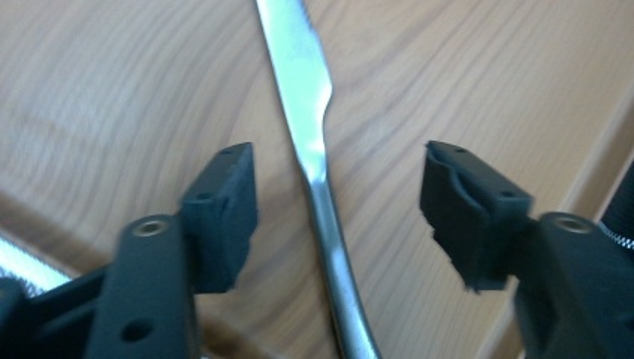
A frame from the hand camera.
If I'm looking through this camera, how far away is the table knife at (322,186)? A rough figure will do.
5 inches
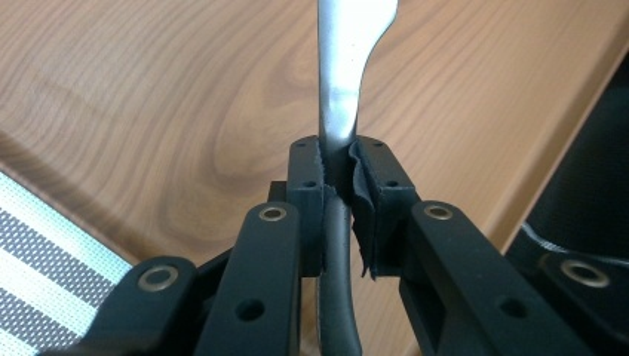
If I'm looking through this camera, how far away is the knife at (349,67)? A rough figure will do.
4 inches
